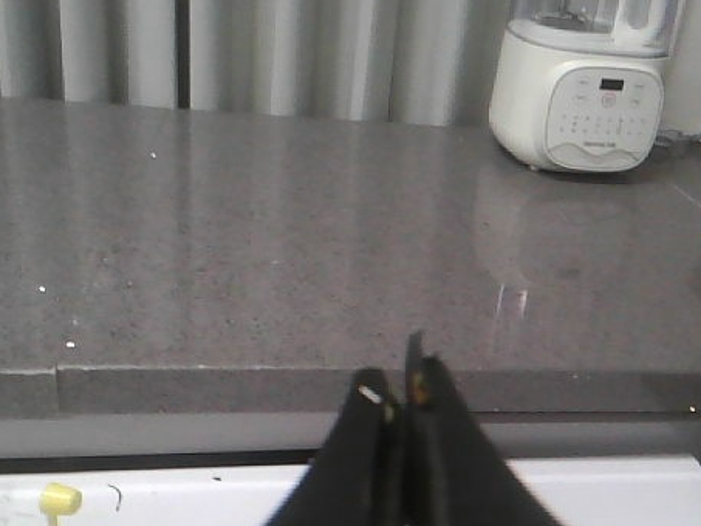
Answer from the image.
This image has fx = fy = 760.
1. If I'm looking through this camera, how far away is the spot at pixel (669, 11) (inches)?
36.0 in
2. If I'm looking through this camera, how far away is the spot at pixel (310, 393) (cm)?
56.7 cm
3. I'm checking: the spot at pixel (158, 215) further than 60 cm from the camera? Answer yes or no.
yes
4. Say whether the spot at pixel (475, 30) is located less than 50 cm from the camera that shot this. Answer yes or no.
no
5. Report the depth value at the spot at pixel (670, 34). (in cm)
93.7 cm
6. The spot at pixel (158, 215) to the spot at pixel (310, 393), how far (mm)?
293 mm
